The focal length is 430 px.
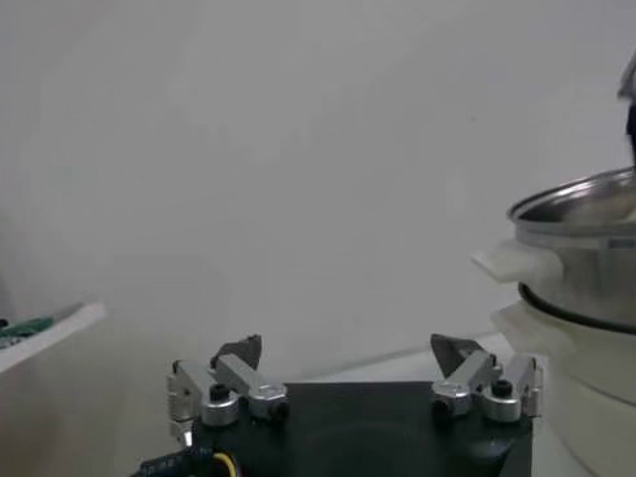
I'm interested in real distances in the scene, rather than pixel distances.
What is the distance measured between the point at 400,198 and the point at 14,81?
61.9 centimetres

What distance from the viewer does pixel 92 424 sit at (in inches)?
29.03

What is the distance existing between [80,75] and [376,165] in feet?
1.533

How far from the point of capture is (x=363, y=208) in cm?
64.1

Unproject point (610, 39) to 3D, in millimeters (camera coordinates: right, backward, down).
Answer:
(403, -575, -273)

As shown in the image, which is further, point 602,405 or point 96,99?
point 96,99

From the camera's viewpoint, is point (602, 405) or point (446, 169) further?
point (446, 169)

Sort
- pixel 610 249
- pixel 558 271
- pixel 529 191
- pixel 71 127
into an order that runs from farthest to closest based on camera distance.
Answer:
pixel 71 127, pixel 529 191, pixel 558 271, pixel 610 249

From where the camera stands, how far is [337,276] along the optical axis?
2.167 feet

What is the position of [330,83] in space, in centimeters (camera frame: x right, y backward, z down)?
(1.9, -61.7, -22.4)

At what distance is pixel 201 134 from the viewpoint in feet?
2.117

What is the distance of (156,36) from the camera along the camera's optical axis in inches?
24.79

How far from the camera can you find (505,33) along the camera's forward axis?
1.923ft

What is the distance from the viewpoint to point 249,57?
622 mm

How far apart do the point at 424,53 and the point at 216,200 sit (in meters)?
0.371

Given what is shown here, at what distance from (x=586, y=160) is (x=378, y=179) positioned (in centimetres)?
29.8

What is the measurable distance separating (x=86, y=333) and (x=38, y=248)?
0.524 ft

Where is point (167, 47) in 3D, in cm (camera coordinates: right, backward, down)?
(-22.1, -63.0, -28.1)

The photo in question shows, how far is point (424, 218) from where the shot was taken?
635 mm

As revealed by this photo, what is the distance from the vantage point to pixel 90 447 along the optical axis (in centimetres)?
74.5

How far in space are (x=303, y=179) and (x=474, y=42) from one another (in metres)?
0.309

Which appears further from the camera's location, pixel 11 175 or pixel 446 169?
pixel 11 175

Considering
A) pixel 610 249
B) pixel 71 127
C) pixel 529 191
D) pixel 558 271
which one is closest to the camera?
pixel 610 249
